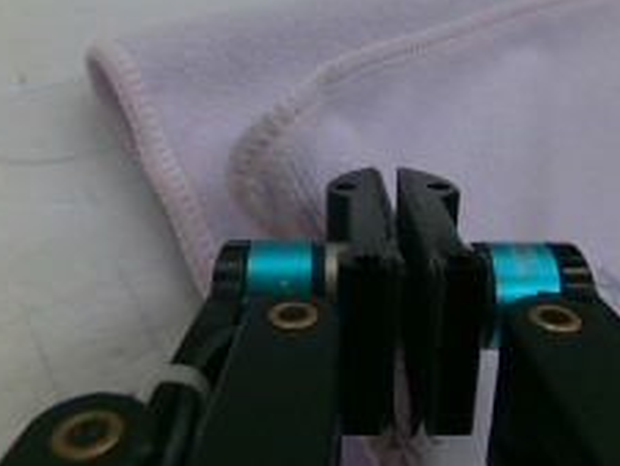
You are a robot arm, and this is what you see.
Estimate the distance between the camera and the spot at (345, 122). In cm, please. Just the number.
15.4
How far does the spot at (376, 183) sit from the spot at (279, 263) (cm)? Just the number.
2.6
Which is closer to where the photo was taken from, the spot at (519, 142) or the spot at (472, 387)?
spot at (472, 387)
How far back from the lens is the spot at (376, 183) (cm)? Just the number.
10.1
